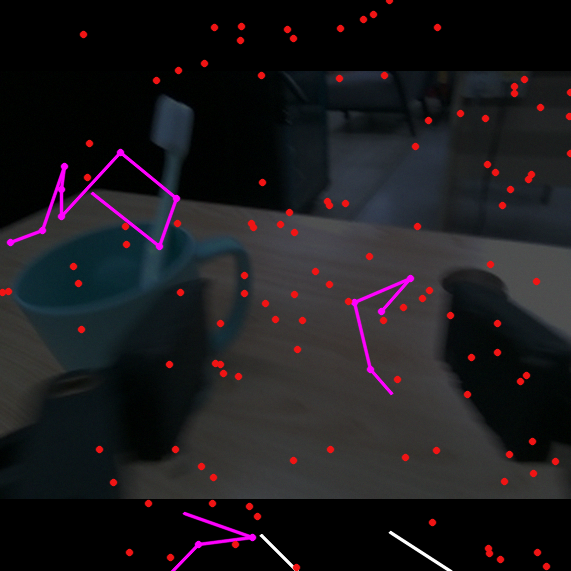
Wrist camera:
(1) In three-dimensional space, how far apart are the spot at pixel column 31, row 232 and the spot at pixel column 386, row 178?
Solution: 2.138 metres
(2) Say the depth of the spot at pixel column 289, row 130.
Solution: 1.508 metres
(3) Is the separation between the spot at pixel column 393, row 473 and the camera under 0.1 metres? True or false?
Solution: false
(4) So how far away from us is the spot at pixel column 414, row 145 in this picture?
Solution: 2.838 metres
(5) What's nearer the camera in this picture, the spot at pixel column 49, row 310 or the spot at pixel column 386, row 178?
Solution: the spot at pixel column 49, row 310
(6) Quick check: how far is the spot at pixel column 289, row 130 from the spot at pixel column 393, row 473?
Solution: 1.488 metres
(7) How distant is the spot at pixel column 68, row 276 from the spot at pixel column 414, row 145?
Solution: 3.016 metres
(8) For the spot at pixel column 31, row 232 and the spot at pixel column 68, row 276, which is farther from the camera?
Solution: the spot at pixel column 31, row 232
